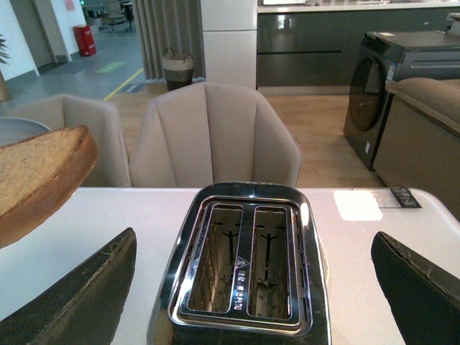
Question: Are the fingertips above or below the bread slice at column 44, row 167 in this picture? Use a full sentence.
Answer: The fingertips appear below the bread slice at column 44, row 167 in the picture.

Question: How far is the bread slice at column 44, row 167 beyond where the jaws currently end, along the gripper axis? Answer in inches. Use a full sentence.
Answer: The along-axis distance from the fingertips to the bread slice at column 44, row 167 works out to 2.8 inches.

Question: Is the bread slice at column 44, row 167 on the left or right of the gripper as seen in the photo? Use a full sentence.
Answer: From the hand's current position, the bread slice at column 44, row 167 is to the left.

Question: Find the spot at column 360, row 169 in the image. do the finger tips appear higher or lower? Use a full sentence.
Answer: In the image, the finger tips appear lower than the spot at column 360, row 169.

